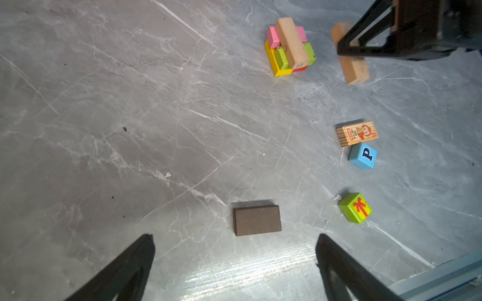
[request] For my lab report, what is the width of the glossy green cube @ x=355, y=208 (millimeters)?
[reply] Around 34mm
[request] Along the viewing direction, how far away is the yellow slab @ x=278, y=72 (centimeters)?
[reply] Around 27.9cm
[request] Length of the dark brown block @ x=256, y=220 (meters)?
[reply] Around 0.060m
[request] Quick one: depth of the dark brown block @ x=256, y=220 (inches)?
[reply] Around 8.4in
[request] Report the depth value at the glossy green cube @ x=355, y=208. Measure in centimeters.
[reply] Around 23.4cm
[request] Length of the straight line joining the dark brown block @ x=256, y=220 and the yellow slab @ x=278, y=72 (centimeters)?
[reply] Around 21.6cm
